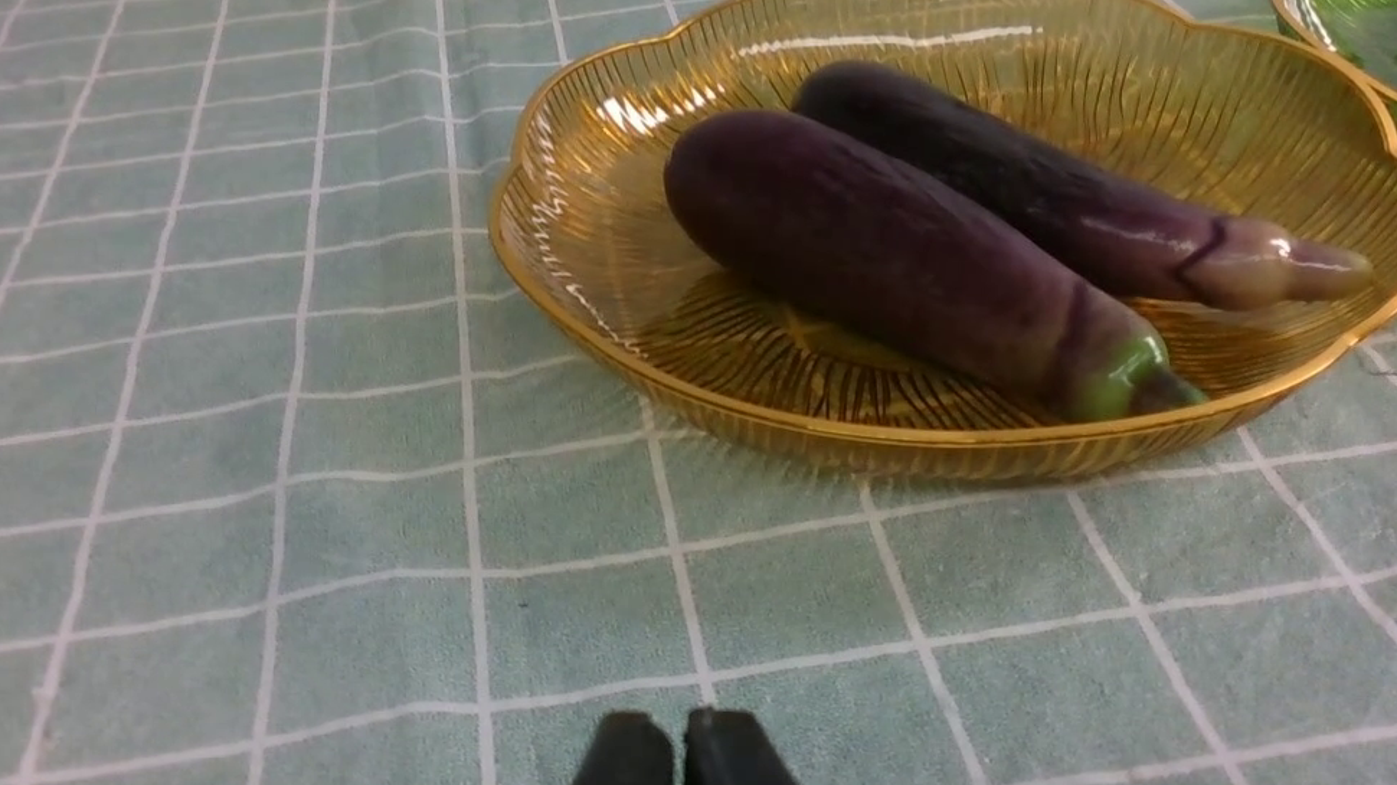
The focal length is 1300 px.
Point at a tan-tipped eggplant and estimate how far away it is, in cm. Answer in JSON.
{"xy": [1046, 187], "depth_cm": 35.1}
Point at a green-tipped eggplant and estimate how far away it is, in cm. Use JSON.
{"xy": [902, 262], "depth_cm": 33.3}
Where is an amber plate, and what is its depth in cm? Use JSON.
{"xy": [1377, 110], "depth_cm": 36.1}
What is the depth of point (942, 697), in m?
0.270
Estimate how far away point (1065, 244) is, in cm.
34.8
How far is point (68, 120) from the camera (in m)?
0.500
